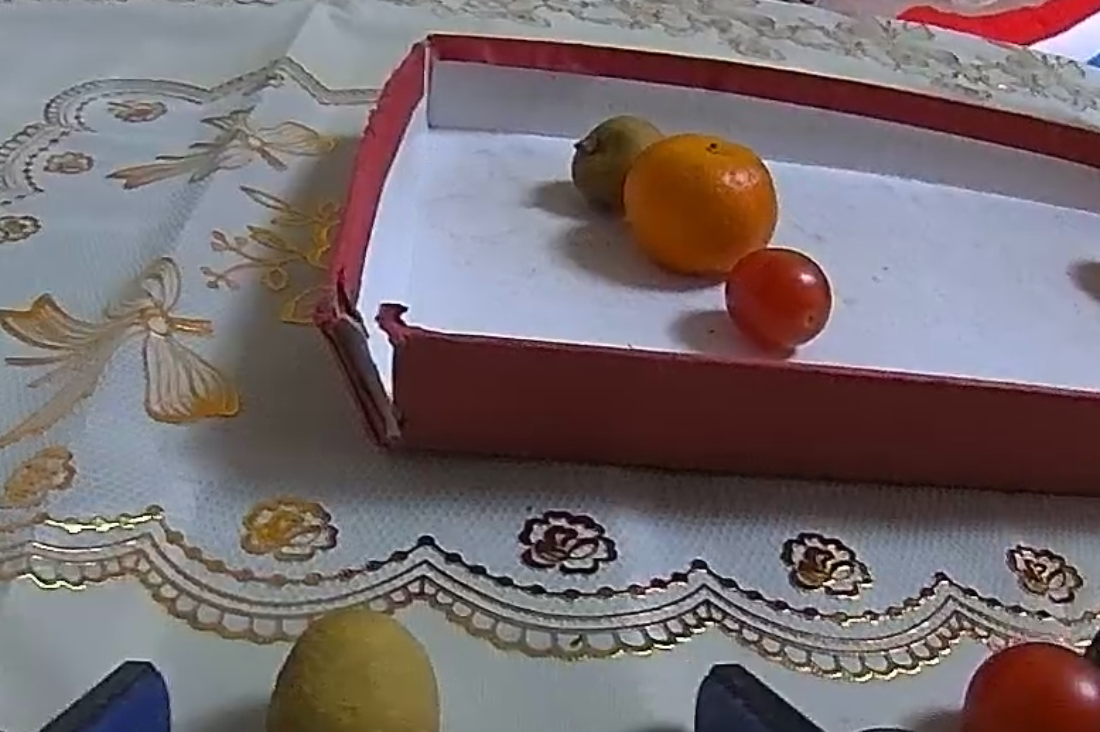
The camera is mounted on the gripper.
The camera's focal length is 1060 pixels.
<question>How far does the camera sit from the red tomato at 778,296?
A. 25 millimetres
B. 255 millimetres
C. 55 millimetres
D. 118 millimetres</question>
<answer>B.</answer>
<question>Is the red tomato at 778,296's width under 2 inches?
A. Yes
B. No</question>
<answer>A.</answer>
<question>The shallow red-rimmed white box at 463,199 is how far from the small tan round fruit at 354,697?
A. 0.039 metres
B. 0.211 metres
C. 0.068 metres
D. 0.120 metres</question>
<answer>B.</answer>
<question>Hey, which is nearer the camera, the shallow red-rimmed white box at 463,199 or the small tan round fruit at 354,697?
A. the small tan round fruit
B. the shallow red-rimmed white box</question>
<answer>A.</answer>
